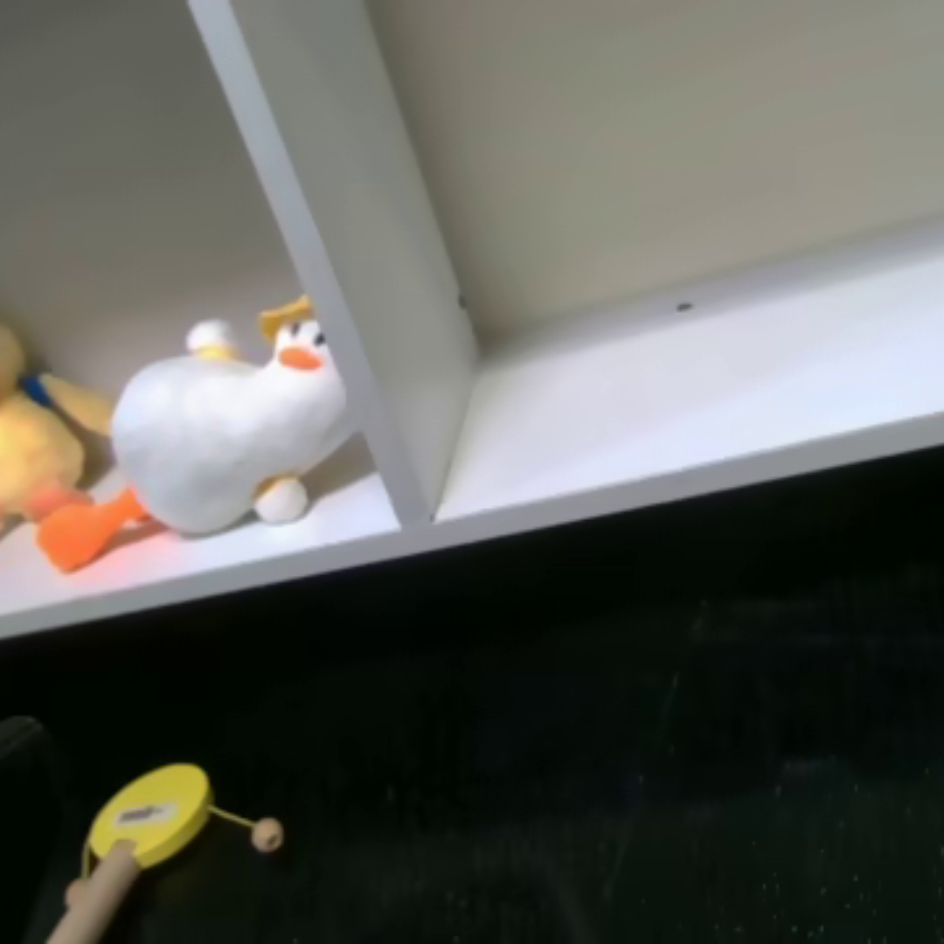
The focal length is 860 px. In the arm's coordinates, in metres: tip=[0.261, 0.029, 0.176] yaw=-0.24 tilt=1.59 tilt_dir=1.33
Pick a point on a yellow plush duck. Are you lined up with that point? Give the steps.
Yellow plush duck: pixel (9, 441)
Going straight down, the gripper lands: below the image
Offset right in the image ≈ -0.270 m
Offset up in the image ≈ 0.325 m
Image right, in the arm's axes = (cos(yaw), sin(yaw)) = (cos(-0.24), sin(-0.24)) = (0.971, -0.238)
Image up, in the arm's axes = (-sin(yaw), cos(yaw)) = (0.238, 0.971)
Move = offset right * image right + offset up * image up = -0.270 * (0.971, -0.238) + 0.325 * (0.238, 0.971) = (-0.185, 0.380) m
Goal = tip + move = (0.261, 0.029) + (-0.185, 0.380) = (0.076, 0.409) m
Distance to move = sqrt((-0.185)^2 + 0.380^2) = 0.423 m
Lined up (within 0.02 m)? 0.423 >= 0.02, so no
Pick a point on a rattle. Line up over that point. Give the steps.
Rattle: pixel (161, 811)
Going straight down, the gripper lands: below the image
Offset right in the image ≈ -0.190 m
Offset up in the image ≈ 0.171 m
Image right, in the arm's axes = (cos(yaw), sin(yaw)) = (cos(-0.24), sin(-0.24)) = (0.971, -0.238)
Image up, in the arm's axes = (-sin(yaw), cos(yaw)) = (0.238, 0.971)
Move = offset right * image right + offset up * image up = -0.190 * (0.971, -0.238) + 0.171 * (0.238, 0.971) = (-0.144, 0.211) m
Goal = tip + move = (0.261, 0.029) + (-0.144, 0.211) = (0.117, 0.240) m
Distance to move = sqrt((-0.144)^2 + 0.211^2) = 0.255 m
Lined up before moving (within 0.02 m)? 0.255 >= 0.02, so no
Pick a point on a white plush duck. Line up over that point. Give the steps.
White plush duck: pixel (229, 423)
Going straight down, the gripper lands: below the image
Offset right in the image ≈ -0.116 m
Offset up in the image ≈ 0.237 m
Image right, in the arm's axes = (cos(yaw), sin(yaw)) = (cos(-0.24), sin(-0.24)) = (0.971, -0.238)
Image up, in the arm's axes = (-sin(yaw), cos(yaw)) = (0.238, 0.971)
Move = offset right * image right + offset up * image up = -0.116 * (0.971, -0.238) + 0.237 * (0.238, 0.971) = (-0.056, 0.258) m
Goal = tip + move = (0.261, 0.029) + (-0.056, 0.258) = (0.205, 0.287) m
Distance to move = sqrt((-0.056)^2 + 0.258^2) = 0.264 m
Lined up before moving (within 0.02 m)? 0.264 >= 0.02, so no
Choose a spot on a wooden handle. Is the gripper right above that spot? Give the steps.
Wooden handle: pixel (100, 895)
Going straight down, the gripper lands: below the image
Offset right in the image ≈ -0.198 m
Offset up in the image ≈ 0.131 m
Image right, in the arm's axes = (cos(yaw), sin(yaw)) = (cos(-0.24), sin(-0.24)) = (0.971, -0.238)
Image up, in the arm's axes = (-sin(yaw), cos(yaw)) = (0.238, 0.971)
Move = offset right * image right + offset up * image up = -0.198 * (0.971, -0.238) + 0.131 * (0.238, 0.971) = (-0.161, 0.174) m
Goal = tip + move = (0.261, 0.029) + (-0.161, 0.174) = (0.100, 0.203) m
Distance to move = sqrt((-0.161)^2 + 0.174^2) = 0.237 m
Lined up (within 0.02 m)? 0.237 >= 0.02, so no
